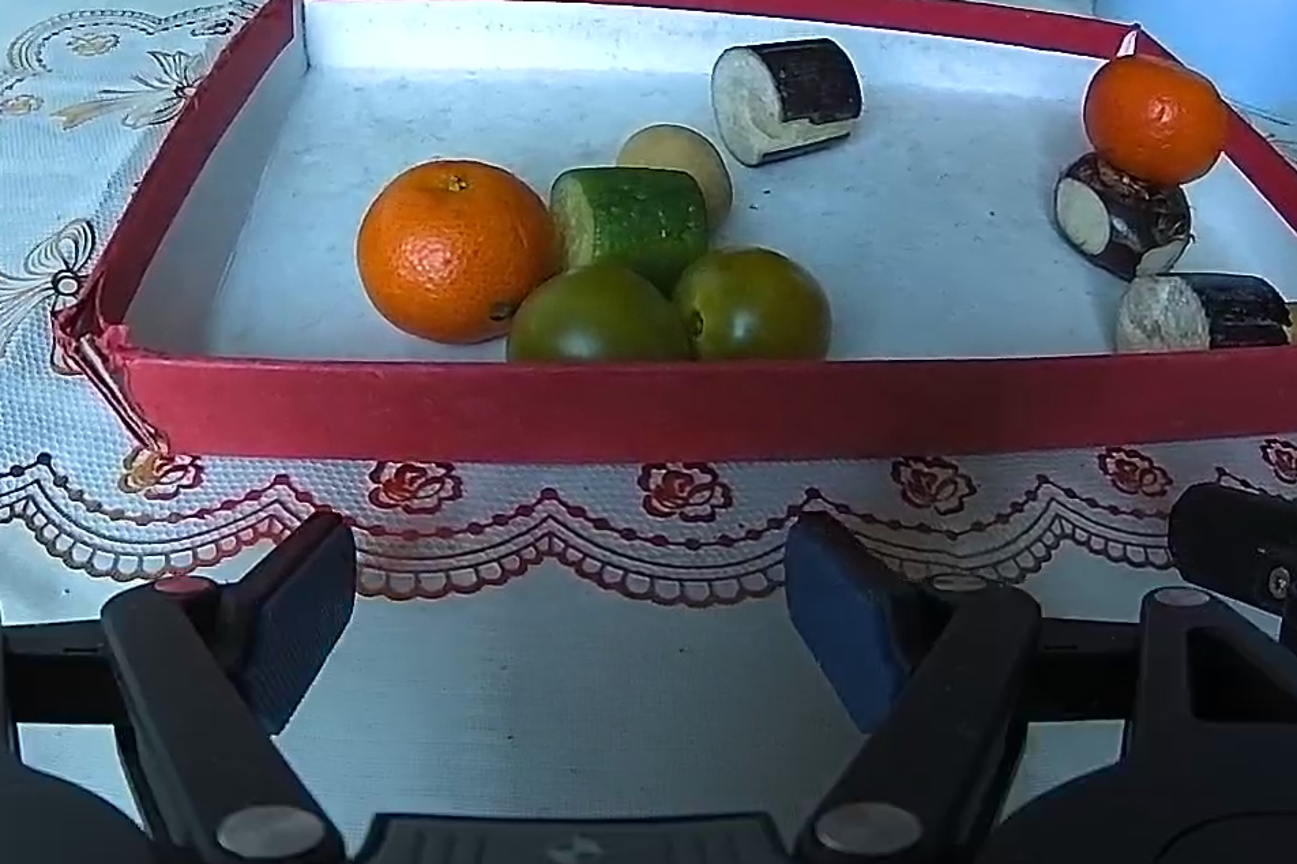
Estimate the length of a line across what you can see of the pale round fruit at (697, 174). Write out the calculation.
Actual size ≈ 3.0 cm
Edges: (635, 133), (732, 198)
Size in pixels = √((732 − 635)² + (198 − 133)²) = 117 px
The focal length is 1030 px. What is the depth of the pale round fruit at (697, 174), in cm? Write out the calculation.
Distance = focal length × actual size ÷ size in pixels = 1030 × 3.0 ÷ 117 = 26.4 cm
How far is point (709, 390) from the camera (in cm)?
18.5
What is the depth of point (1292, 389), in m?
0.201
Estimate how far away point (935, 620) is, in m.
0.099
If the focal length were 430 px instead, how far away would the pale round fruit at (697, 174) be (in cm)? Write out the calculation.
Distance = focal length × actual size ÷ size in pixels = 430 × 3.0 ÷ 117 = 11.0 cm
